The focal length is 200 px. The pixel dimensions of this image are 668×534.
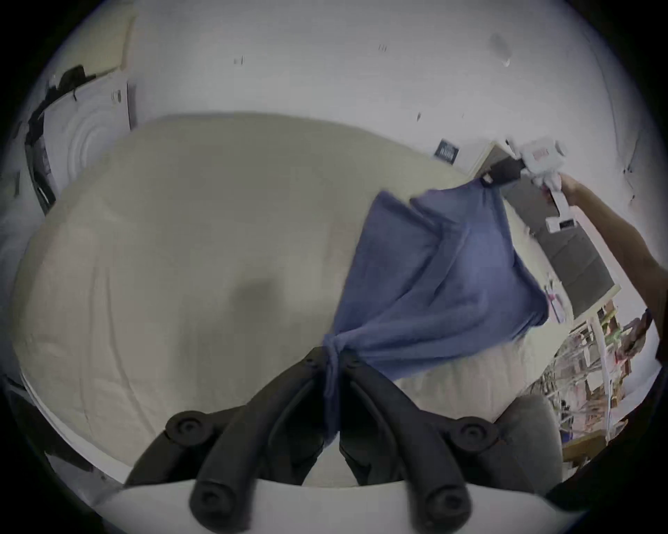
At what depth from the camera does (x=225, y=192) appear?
27.2 cm

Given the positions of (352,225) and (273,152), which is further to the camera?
(273,152)

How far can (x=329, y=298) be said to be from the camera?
219 mm

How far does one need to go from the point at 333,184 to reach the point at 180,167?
0.322 meters

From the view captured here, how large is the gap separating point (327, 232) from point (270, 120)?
2.257 feet

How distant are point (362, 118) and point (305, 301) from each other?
1058 millimetres

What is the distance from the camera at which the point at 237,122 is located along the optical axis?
0.527 meters

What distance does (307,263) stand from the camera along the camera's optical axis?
0.781 feet

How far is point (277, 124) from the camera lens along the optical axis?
0.581 m

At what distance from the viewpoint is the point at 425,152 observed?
3.351 feet

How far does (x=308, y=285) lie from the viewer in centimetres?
22.2

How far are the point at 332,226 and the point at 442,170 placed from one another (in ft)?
2.723

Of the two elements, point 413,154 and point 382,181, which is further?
point 413,154

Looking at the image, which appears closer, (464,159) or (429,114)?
(429,114)

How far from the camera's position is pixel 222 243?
0.719 ft

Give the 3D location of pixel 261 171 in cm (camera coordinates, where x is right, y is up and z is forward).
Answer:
(-13.8, 18.4, 33.1)

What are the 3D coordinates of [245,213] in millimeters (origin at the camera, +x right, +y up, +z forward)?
(-127, 78, 257)
